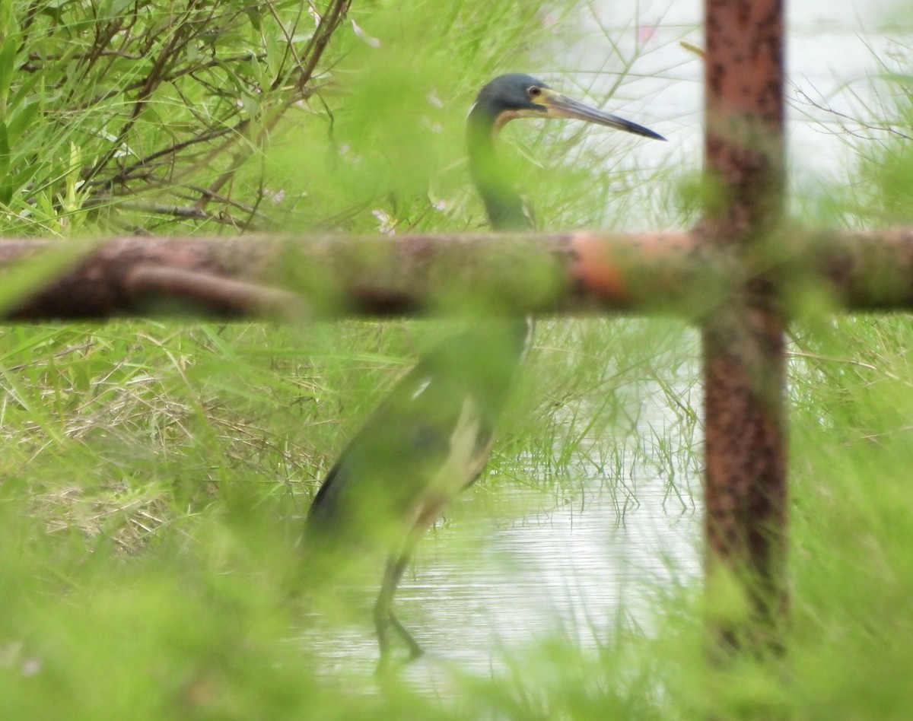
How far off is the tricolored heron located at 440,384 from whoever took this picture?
1.59 m
